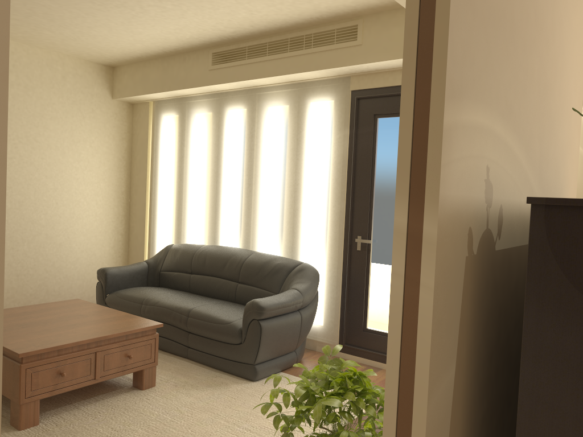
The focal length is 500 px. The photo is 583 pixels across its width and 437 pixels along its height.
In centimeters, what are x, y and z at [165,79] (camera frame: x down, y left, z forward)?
(-158, 143, 574)

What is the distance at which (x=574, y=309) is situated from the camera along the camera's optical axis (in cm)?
121

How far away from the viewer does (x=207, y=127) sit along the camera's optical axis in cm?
573

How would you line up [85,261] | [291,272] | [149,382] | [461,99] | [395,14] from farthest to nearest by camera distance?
[85,261], [291,272], [395,14], [149,382], [461,99]

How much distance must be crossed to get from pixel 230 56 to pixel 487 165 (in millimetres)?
4131

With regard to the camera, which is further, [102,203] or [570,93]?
[102,203]

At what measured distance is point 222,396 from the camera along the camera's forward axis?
3.66 meters

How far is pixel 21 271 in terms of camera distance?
221 inches

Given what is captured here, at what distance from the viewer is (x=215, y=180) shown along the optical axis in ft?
18.6

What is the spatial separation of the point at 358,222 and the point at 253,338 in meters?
1.43

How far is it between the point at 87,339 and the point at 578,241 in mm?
2995

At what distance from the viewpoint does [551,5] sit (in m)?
1.96

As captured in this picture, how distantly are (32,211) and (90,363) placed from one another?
2.99 m

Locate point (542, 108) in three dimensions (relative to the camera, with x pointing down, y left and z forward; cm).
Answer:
(-42, -97, 196)

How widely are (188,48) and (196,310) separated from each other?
110 inches

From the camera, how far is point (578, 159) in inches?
106

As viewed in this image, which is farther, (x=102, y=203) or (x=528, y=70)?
(x=102, y=203)

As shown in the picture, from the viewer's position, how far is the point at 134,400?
3525mm

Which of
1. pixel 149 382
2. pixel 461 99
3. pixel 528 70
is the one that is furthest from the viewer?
pixel 149 382

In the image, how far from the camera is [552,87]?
2073mm

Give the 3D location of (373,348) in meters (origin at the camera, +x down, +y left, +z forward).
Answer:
(1.16, -0.73, 4.51)

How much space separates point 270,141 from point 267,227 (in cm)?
88

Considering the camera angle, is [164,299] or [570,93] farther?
[164,299]
